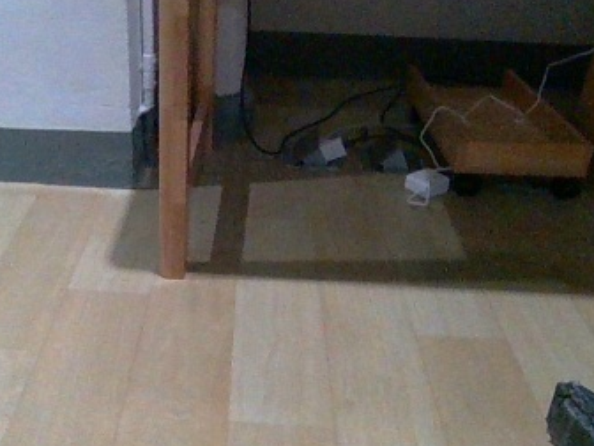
I'd like the distance from the camera to the plank floor at (83, 335). 0.906 meters
Report the depth value at the spot at pixel (289, 342). 0.938 meters
Please tell me whether the spot at pixel (23, 404) or the spot at pixel (250, 257) is farther from the camera. the spot at pixel (250, 257)
For this image, is the spot at pixel (462, 140) less than 0.6 meters away from the camera? no
Does the spot at pixel (55, 199) or the spot at pixel (250, 292) sit farther from the camera? the spot at pixel (55, 199)
